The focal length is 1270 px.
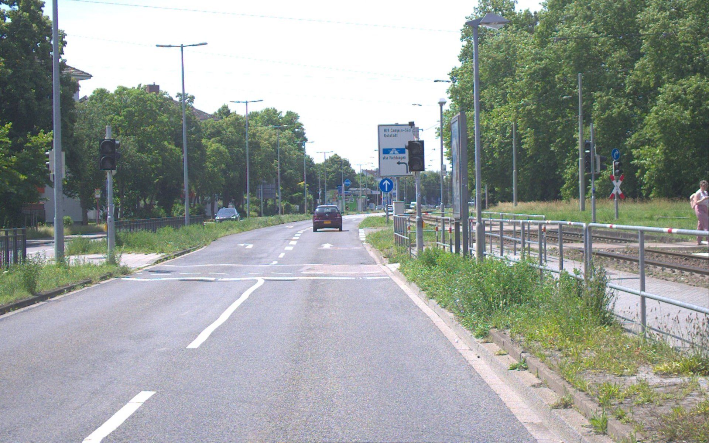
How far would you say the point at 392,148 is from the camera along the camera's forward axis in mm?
50852

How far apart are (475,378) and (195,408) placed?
2.64m

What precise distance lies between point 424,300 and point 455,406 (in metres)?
10.0

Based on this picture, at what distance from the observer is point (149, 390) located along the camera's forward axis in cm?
1005

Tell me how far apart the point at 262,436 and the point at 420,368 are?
11.6 feet

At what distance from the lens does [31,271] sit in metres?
23.7

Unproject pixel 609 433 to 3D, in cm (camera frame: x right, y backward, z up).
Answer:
(150, -740, -126)

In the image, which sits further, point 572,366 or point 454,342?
point 454,342

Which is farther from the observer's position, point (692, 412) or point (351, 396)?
point (351, 396)

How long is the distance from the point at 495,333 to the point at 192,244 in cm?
2796

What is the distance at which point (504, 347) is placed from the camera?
12006 millimetres

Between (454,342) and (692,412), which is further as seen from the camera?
(454,342)

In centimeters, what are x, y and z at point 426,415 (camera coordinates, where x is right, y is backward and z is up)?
(52, -892, -139)

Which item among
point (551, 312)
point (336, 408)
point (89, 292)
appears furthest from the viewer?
point (89, 292)

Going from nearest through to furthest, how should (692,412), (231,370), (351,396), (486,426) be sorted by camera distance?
(692,412), (486,426), (351,396), (231,370)

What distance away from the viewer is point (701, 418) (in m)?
7.17

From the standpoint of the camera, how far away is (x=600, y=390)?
840cm

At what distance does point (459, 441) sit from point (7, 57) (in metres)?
69.2

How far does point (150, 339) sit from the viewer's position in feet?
46.1

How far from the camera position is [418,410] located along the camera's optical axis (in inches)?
362

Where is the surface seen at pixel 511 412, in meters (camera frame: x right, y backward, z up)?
(1.14, -9.09, -1.40)

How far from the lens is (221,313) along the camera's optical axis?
56.6 ft

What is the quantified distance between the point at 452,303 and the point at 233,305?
3.56 metres
